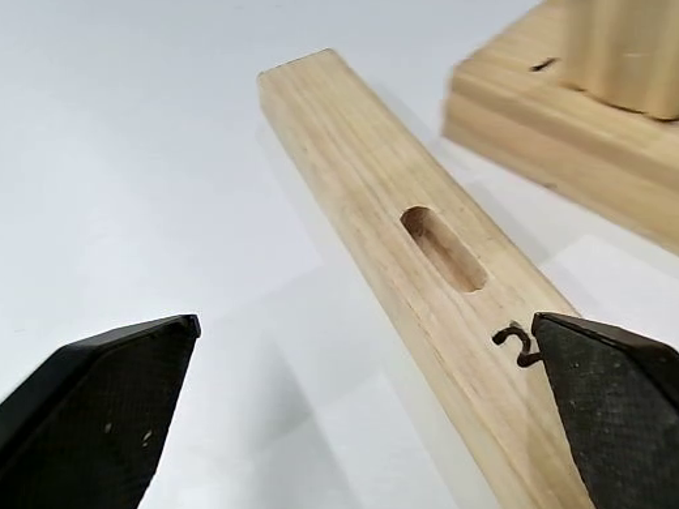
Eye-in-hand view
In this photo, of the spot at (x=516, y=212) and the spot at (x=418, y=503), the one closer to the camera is the spot at (x=418, y=503).
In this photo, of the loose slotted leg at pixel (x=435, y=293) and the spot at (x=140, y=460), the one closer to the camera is the spot at (x=140, y=460).
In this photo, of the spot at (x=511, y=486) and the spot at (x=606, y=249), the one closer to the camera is the spot at (x=511, y=486).
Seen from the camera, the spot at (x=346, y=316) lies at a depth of 144 mm.
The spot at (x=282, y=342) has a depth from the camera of 140 mm.
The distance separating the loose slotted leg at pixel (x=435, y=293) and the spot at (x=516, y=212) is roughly 75 mm.
